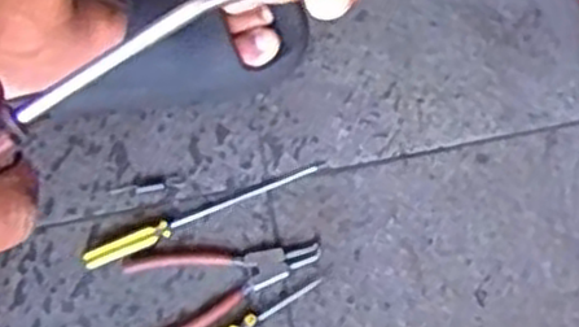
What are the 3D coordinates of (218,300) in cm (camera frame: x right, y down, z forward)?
(-5.0, 9.7, 67.6)

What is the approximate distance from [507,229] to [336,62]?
18.6cm

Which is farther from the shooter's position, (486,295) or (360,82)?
(360,82)

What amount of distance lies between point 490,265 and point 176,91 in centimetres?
26.8

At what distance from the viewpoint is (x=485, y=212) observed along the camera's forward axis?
68.3cm

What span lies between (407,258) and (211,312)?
14.4 centimetres

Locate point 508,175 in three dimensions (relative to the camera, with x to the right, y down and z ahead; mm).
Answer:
(163, 9, 692)

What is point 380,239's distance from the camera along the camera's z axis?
0.685 meters

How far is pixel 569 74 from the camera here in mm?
713

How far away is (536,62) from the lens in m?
0.721

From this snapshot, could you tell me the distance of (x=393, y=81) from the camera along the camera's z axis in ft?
2.396

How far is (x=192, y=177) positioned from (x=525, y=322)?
266mm

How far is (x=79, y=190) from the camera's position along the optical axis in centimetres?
71.9

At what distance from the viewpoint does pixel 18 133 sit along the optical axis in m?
0.285

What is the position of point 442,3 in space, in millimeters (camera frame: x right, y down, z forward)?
(123, -129, 749)

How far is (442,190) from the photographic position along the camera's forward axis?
2.271 ft

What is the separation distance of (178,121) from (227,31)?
79mm

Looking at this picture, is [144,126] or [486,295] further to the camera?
[144,126]

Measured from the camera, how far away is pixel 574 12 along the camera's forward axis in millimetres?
729

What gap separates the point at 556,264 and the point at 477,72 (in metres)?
0.162
